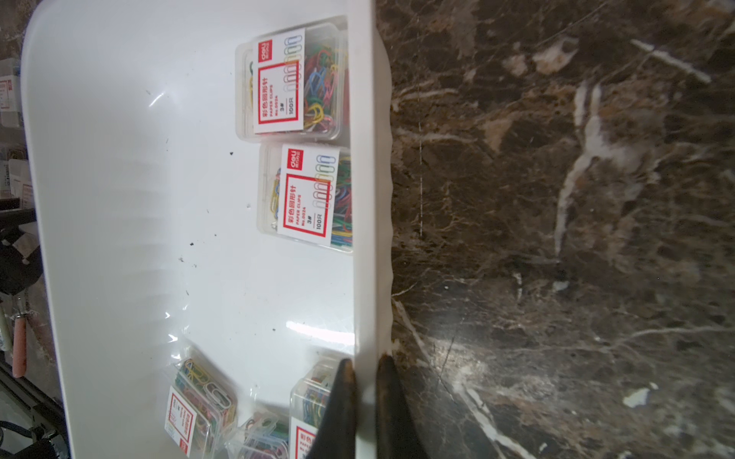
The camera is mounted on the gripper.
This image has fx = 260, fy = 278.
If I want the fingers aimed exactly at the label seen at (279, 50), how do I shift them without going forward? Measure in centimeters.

left 4.7 cm, then up 10.6 cm

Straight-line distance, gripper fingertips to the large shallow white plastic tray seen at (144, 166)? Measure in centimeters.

22.0 cm

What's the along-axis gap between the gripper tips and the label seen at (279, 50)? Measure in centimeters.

9.8 cm

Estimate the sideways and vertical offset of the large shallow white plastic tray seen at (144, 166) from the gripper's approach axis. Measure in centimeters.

left 17.2 cm, then up 3.9 cm

